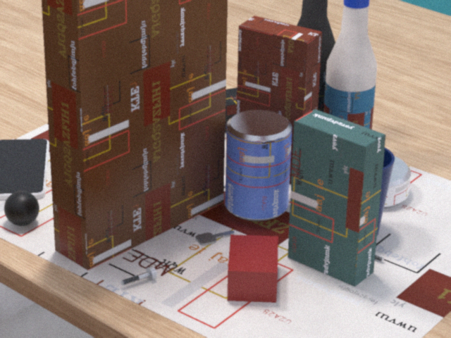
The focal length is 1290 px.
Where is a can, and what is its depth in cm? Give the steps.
Pixel: (258, 165)
Opposite edges: (257, 220), (259, 110)
Size in pixels = √((259 - 257)² + (220 - 110)²) = 110 px
Real size ≈ 12.7 cm
Distance from the camera = focal length · real size / size in pixels = 1290 · 12.7 / 110 = 148.9 cm
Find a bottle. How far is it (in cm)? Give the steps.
Pixel: (351, 68)
Opposite edges: (327, 61), (376, 65)
Size in pixels = √((376 - 327)² + (65 - 61)²) = 49 px
Real size ≈ 5.9 cm
Distance from the camera = focal length · real size / size in pixels = 1290 · 5.9 / 49 = 155.3 cm
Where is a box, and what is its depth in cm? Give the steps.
Pixel: (335, 196)
Opposite edges: (327, 274), (340, 118)
Size in pixels = √((340 - 327)² + (274 - 118)²) = 157 px
Real size ≈ 17.3 cm
Distance from the camera = focal length · real size / size in pixels = 1290 · 17.3 / 157 = 142.1 cm
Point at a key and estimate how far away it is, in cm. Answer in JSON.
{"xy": [211, 237], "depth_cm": 144.1}
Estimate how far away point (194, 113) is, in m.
1.417
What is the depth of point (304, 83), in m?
1.482
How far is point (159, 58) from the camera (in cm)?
134.5
